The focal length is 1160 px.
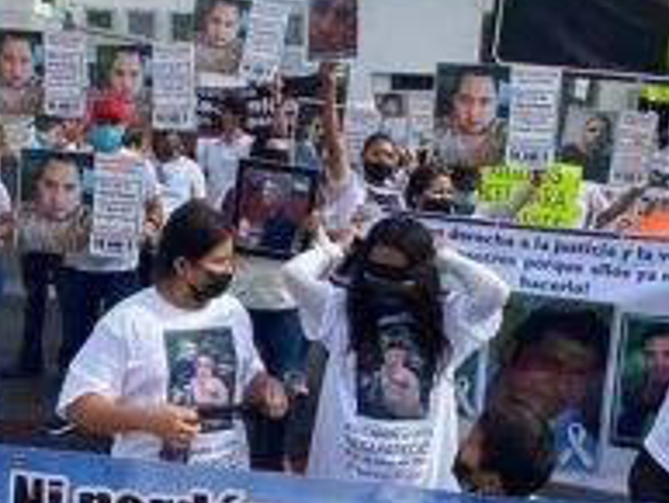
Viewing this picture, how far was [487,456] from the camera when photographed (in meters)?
3.02

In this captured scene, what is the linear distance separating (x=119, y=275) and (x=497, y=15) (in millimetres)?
2987

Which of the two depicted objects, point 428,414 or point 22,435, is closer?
point 428,414

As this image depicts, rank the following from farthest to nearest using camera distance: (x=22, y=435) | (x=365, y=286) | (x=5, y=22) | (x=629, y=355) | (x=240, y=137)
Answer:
(x=5, y=22) > (x=240, y=137) > (x=22, y=435) > (x=629, y=355) > (x=365, y=286)

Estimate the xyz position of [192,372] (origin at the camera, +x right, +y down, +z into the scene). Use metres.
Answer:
(-0.41, 0.35, 3.35)

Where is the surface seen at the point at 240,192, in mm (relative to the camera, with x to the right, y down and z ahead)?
(-526, -332, 6438)

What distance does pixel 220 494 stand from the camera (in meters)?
2.50

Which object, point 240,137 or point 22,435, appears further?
point 240,137

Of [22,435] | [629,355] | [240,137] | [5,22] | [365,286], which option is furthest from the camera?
[5,22]

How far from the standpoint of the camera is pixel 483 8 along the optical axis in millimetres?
26203

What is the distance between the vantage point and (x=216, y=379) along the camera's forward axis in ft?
11.1

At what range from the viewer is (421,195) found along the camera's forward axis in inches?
249

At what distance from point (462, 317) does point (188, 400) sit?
847mm

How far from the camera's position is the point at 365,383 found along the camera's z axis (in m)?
3.31

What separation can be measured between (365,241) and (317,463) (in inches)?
25.8

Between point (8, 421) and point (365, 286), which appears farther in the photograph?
point (8, 421)

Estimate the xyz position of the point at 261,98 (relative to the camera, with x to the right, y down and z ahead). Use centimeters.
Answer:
(-75, -156, 1172)

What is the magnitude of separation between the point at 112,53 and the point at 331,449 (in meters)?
5.58

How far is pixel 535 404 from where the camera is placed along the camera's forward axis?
4.43 metres

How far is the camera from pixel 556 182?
23.9ft

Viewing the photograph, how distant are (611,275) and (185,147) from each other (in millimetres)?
4729

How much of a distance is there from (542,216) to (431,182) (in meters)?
1.20

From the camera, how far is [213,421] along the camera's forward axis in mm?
3368
